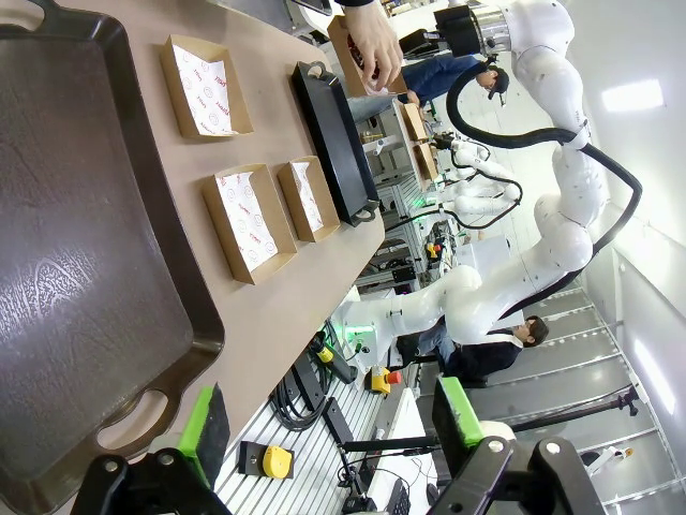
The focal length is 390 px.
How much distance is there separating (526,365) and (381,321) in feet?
12.12

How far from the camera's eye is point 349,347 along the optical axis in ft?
3.41

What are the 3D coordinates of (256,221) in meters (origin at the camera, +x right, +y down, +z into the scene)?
(-0.122, -0.058, 0.545)

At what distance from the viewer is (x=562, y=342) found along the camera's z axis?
3.96m

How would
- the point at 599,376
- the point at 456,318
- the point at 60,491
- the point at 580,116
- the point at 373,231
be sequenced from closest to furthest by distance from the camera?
the point at 60,491 → the point at 580,116 → the point at 456,318 → the point at 373,231 → the point at 599,376

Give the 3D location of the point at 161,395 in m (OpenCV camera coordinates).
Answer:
(-0.165, 0.121, 0.313)

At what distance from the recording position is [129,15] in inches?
13.99

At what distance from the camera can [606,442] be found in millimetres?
2697

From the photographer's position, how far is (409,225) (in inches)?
97.97

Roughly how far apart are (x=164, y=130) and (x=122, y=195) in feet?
0.38

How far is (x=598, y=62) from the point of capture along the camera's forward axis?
2.63m

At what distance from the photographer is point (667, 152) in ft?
6.73

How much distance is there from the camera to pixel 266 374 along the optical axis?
0.48 metres

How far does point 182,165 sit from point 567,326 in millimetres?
4737

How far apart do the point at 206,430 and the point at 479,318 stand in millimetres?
903

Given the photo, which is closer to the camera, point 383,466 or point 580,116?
point 580,116

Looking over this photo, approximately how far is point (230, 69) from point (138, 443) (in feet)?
1.70

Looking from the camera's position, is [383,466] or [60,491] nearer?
[60,491]

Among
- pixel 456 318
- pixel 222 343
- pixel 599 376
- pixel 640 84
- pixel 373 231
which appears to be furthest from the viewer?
pixel 599 376

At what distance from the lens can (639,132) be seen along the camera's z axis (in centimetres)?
237.4

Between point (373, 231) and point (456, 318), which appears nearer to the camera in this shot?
point (456, 318)

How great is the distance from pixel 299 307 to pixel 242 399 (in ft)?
0.67

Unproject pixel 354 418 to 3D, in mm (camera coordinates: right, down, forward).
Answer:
(34, 432, 1013)
